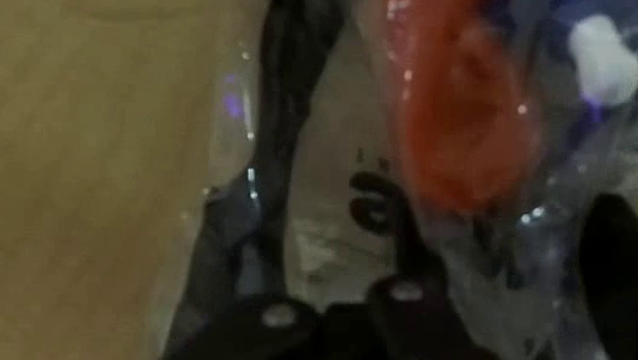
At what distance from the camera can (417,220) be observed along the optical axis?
0.148 m

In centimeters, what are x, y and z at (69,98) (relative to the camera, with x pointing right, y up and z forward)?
(-5.4, 1.8, 19.2)

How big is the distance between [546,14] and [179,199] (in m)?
0.098

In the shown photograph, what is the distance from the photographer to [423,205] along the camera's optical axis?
0.472ft

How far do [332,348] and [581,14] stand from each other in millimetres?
62

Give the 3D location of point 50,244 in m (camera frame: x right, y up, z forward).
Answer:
(-0.063, -0.015, 0.209)

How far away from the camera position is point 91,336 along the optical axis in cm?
21.8

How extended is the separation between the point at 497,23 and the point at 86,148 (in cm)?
10.3

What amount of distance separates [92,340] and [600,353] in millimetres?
124

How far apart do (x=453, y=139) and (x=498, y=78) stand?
1.2 centimetres

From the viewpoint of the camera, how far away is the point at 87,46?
18.7cm

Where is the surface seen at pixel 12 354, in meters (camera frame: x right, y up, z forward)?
(-0.077, -0.044, 0.224)

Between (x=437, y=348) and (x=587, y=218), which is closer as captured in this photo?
(x=437, y=348)

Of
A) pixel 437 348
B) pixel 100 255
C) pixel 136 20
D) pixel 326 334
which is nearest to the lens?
pixel 437 348

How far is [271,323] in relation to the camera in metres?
0.118

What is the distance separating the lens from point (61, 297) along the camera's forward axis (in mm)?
214

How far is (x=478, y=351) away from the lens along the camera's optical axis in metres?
0.104

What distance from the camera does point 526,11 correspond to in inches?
5.23

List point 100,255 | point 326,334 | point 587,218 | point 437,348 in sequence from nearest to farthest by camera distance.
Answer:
1. point 437,348
2. point 326,334
3. point 587,218
4. point 100,255

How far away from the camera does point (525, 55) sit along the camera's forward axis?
13.4cm

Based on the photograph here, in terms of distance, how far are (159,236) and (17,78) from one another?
4.6cm

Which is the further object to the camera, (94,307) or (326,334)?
(94,307)

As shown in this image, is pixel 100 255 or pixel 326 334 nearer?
pixel 326 334
